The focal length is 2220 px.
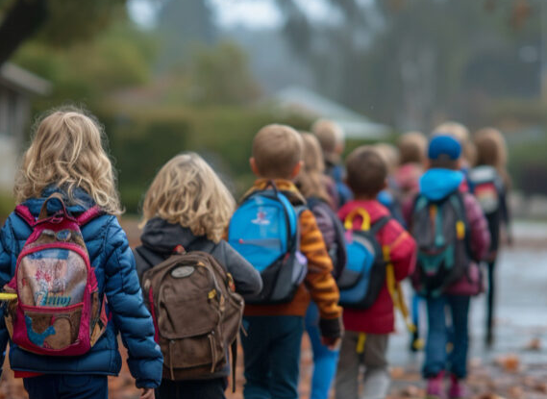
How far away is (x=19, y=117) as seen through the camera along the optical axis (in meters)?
74.5

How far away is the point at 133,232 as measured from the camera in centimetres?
5706

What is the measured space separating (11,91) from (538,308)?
4582 cm

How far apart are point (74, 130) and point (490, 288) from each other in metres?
13.3

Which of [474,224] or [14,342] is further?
[474,224]

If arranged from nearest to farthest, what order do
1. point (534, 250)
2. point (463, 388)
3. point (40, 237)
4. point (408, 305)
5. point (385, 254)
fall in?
point (40, 237) → point (385, 254) → point (463, 388) → point (408, 305) → point (534, 250)

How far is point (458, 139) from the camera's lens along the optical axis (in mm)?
16130

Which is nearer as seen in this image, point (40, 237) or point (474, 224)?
point (40, 237)

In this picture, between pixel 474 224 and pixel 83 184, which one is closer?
pixel 83 184

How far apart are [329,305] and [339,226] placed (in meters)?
0.92

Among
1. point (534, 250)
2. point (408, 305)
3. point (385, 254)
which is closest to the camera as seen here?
point (385, 254)

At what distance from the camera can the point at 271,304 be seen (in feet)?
34.5

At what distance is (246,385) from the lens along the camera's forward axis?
11.0 m

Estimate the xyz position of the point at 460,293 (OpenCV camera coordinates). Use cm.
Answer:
(126, 63, 1484)

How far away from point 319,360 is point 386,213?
3.11 feet

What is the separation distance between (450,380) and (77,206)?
8.30 meters

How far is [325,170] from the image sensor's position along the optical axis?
53.0 ft

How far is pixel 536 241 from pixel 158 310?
55.9 metres

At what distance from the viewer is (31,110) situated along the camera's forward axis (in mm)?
77050

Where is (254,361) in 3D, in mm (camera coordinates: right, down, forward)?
(-94, 794, 10835)

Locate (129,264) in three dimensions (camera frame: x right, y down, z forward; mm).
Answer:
(-507, 230, 7791)

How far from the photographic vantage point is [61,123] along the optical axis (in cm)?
792

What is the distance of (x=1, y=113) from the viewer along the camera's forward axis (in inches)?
2768
